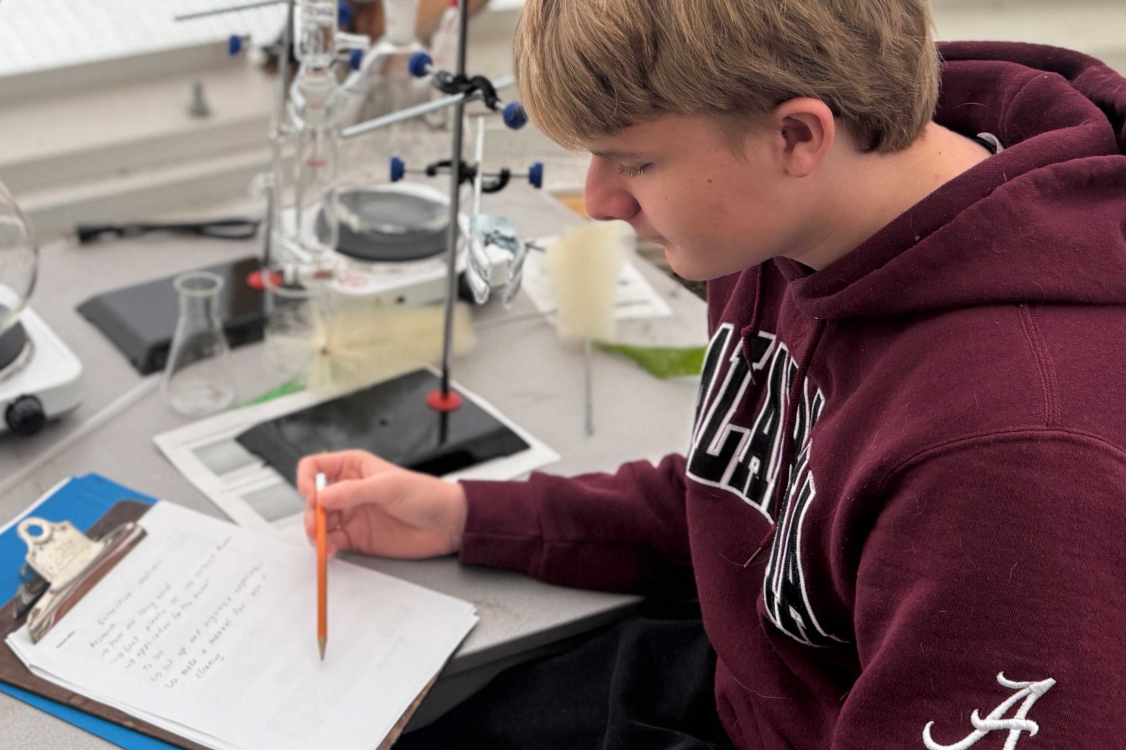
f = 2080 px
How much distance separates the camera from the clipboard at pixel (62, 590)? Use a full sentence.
The distance from the camera to the clipboard at pixel (62, 590) is 124 centimetres.
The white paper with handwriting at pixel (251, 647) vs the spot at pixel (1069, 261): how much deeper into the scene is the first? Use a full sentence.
The offset in depth of the white paper with handwriting at pixel (251, 647) relative to the spot at pixel (1069, 261) is 21 centimetres.
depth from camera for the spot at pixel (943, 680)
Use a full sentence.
The spot at pixel (943, 680) sits 95 centimetres from the camera.
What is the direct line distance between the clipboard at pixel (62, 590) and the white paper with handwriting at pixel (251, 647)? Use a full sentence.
Measured in 3D, the distance from the clipboard at pixel (62, 590) to the white paper with handwriting at pixel (251, 647) is 12 centimetres.
